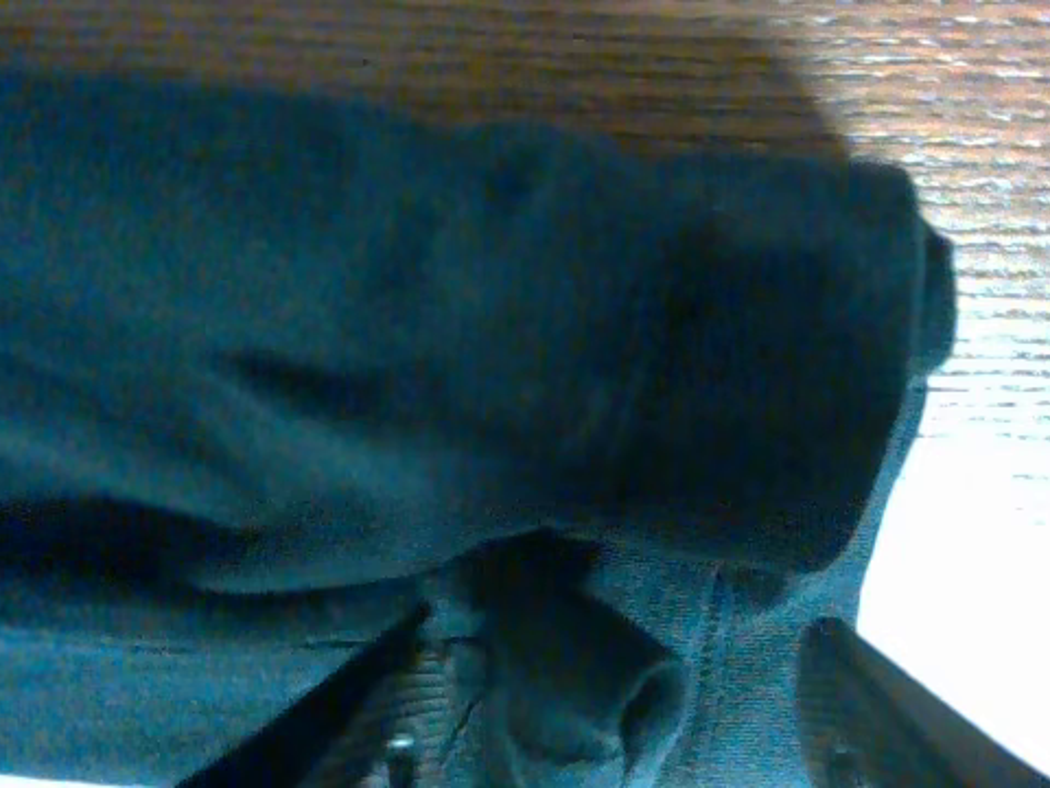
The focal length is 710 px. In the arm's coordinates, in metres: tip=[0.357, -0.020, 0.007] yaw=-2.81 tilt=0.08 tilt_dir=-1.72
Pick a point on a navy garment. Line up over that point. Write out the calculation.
Navy garment: at (346, 342)
Going straight down, the gripper lands at: (615, 603)
Error right in the picture ≈ -0.035 m
Error up in the picture ≈ 0.040 m
Picture right, in the arm's axes = (cos(yaw), sin(yaw)) = (cos(-2.81), sin(-2.81)) = (-0.946, -0.326)
Picture up, in the arm's axes = (-sin(yaw), cos(yaw)) = (0.326, -0.946)
Move = error right × picture right + error up × picture up = -0.035 × (-0.946, -0.326) + 0.040 × (0.326, -0.946) = (0.046, -0.026) m
Goal = tip + move = (0.357, -0.020) + (0.046, -0.026) = (0.403, -0.046) m
Length of the move = √(0.046² + (-0.026)²) = 0.053 m
Lined up before the move (within 0.02 m)? 0.053 ≥ 0.02, so no
